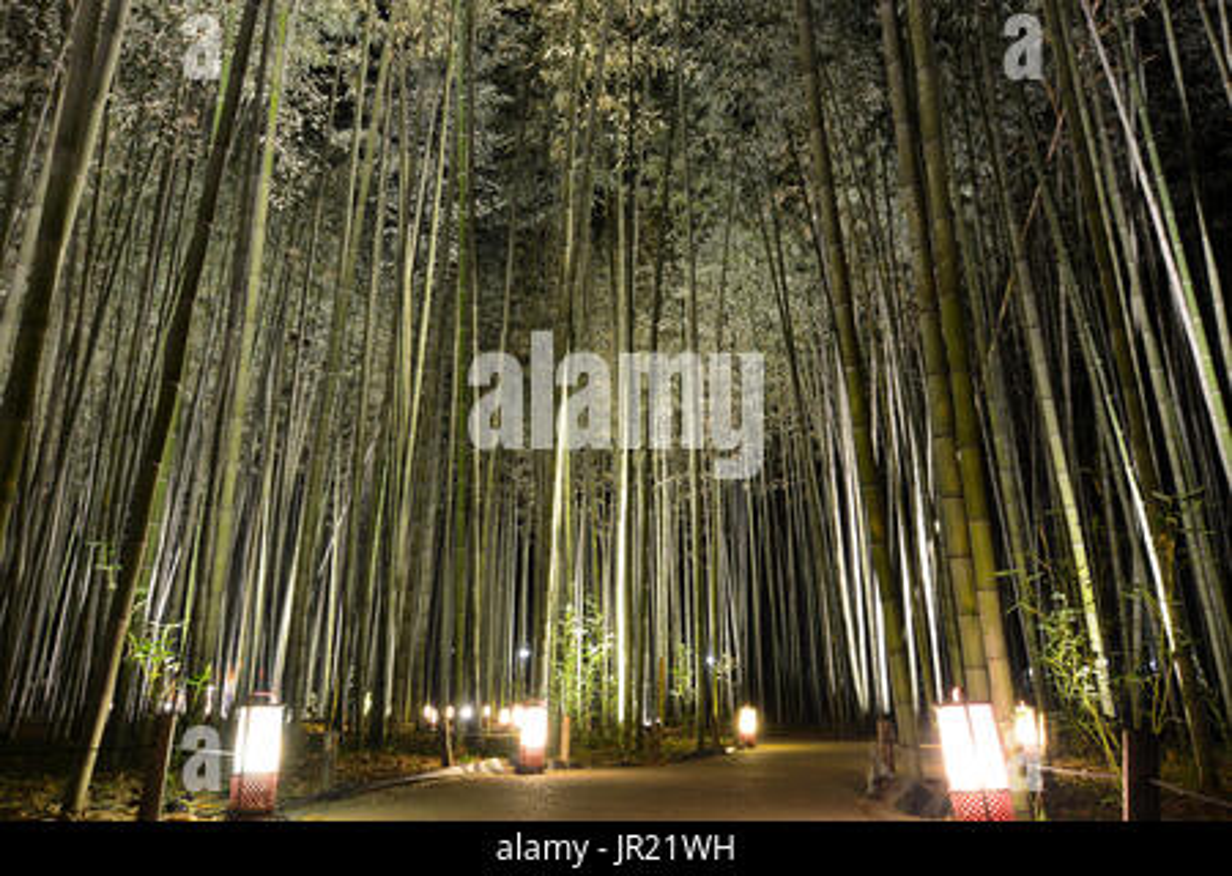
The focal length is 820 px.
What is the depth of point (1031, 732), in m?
3.803
